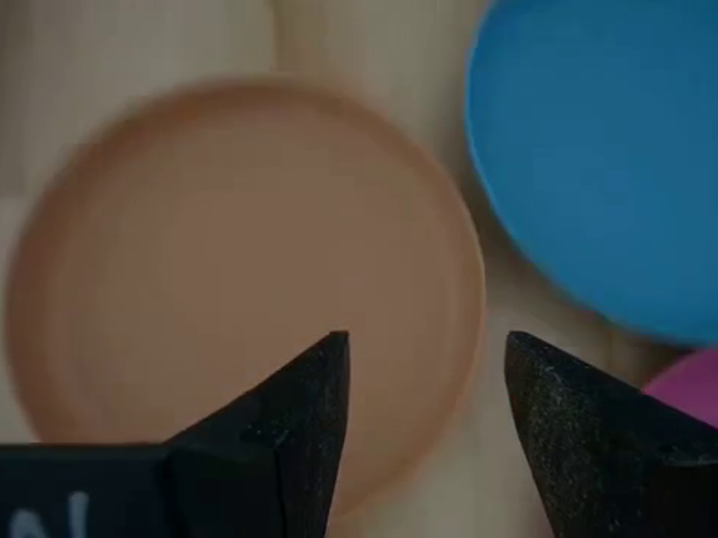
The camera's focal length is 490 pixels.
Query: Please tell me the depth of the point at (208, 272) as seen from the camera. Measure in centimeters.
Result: The camera is 20.6 cm from the point at (208, 272).
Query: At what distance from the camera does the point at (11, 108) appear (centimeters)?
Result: Its depth is about 21.4 cm.
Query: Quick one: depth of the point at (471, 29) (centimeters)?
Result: That's 23.7 cm.
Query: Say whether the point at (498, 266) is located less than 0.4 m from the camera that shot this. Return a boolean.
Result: True
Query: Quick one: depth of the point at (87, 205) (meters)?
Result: 0.208 m, roughly.
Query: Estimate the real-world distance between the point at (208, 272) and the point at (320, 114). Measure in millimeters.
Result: Roughly 87 mm.
